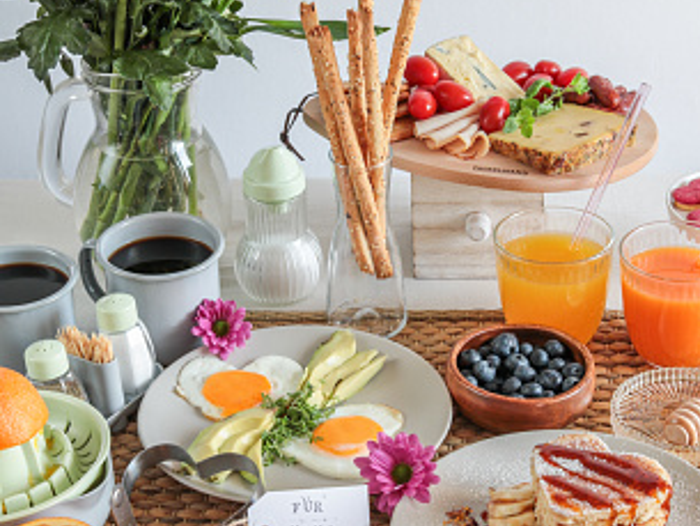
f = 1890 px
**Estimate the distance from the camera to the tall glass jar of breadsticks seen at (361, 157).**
Approx. 1.38 meters.

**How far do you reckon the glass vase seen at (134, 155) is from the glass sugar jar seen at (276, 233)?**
Approx. 0.14 meters.

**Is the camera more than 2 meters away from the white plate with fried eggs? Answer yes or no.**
No.

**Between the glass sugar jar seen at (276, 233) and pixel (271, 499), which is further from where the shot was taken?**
The glass sugar jar seen at (276, 233).

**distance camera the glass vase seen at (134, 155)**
Approx. 1.40 meters.

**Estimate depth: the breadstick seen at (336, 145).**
Approx. 1.38 meters.

